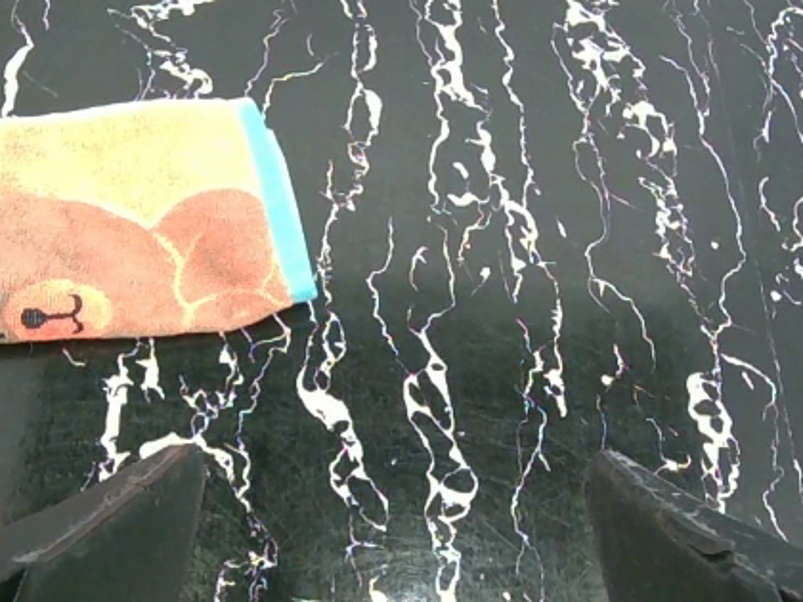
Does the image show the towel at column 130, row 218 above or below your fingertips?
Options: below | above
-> above
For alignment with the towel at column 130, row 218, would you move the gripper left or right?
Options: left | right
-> left
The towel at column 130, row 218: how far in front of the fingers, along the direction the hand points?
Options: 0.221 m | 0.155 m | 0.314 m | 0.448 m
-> 0.221 m
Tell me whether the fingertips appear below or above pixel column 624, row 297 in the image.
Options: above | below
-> below
